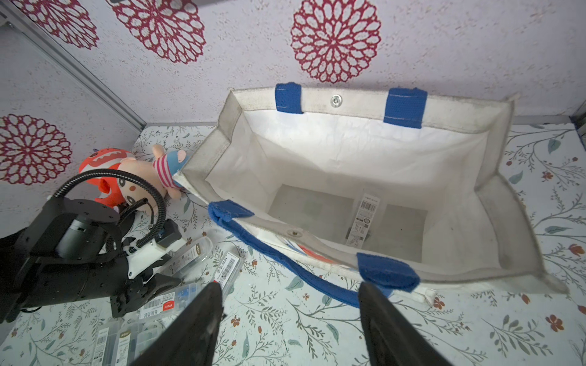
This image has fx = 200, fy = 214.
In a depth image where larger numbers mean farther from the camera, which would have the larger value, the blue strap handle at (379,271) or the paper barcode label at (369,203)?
the paper barcode label
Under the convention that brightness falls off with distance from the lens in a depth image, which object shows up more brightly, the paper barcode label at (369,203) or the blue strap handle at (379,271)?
the blue strap handle
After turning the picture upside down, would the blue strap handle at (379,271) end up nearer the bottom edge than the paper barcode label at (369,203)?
no
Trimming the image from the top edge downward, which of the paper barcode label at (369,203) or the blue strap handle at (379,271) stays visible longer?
the blue strap handle
